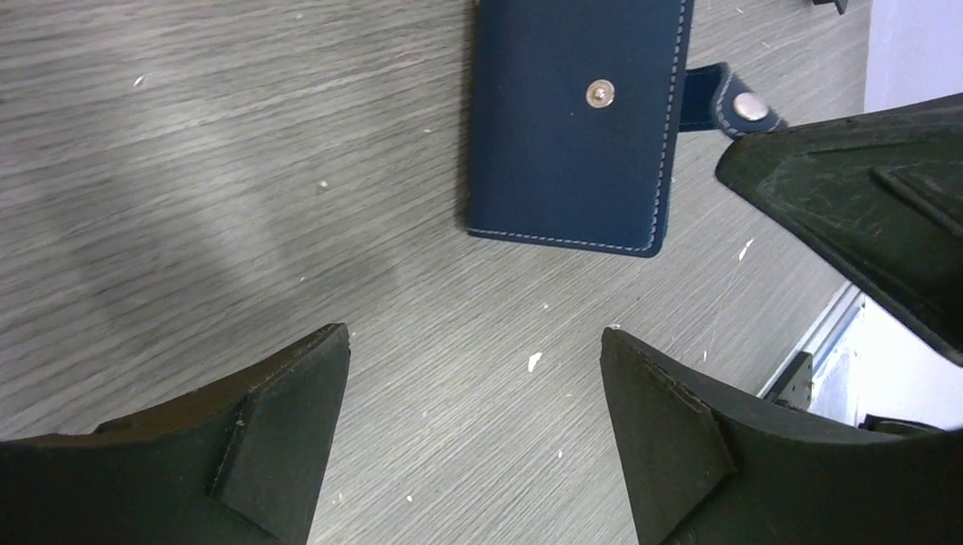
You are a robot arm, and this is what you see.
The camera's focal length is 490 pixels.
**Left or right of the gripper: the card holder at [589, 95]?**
right

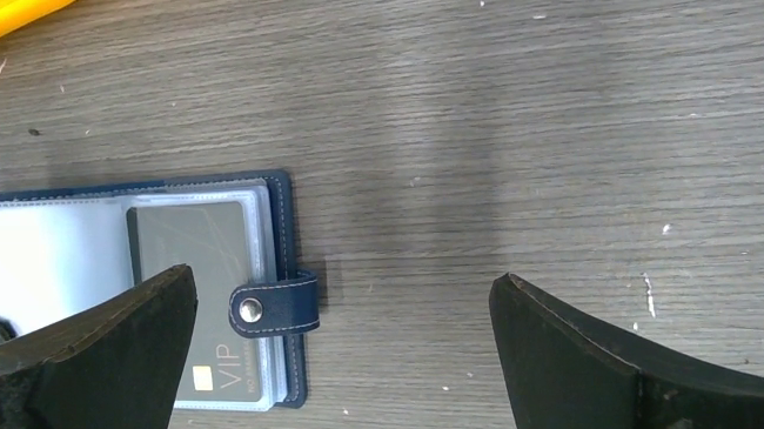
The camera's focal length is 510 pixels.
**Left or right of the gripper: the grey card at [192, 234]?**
left

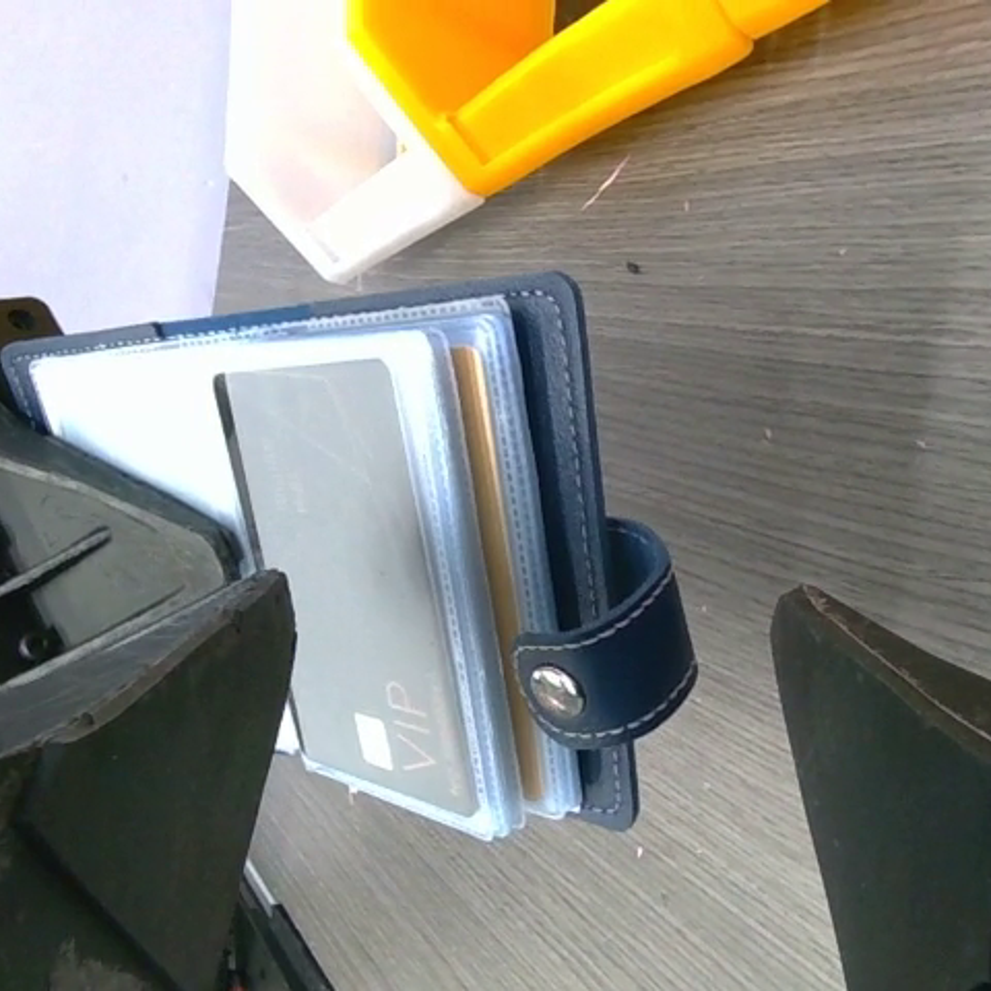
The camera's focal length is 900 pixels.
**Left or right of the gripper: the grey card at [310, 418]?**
left

